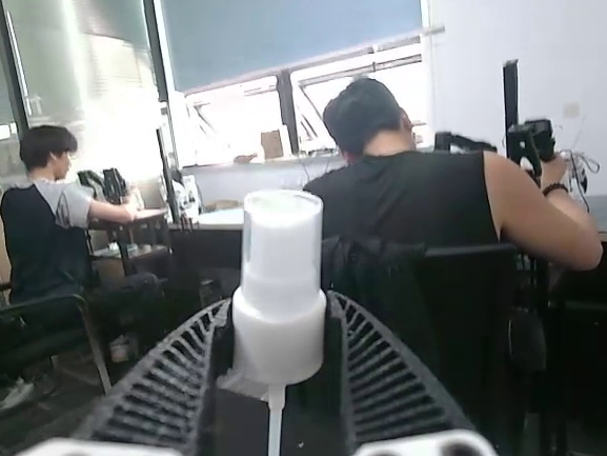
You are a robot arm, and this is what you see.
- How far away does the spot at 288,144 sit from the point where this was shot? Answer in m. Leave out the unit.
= 2.79
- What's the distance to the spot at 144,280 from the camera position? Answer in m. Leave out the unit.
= 2.02
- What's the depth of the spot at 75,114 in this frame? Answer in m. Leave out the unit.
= 2.94
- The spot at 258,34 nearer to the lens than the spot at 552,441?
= no
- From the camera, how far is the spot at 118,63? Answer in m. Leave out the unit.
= 3.10
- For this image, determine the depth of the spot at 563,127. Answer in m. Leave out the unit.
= 1.95
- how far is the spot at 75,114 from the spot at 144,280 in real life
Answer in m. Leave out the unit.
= 1.49
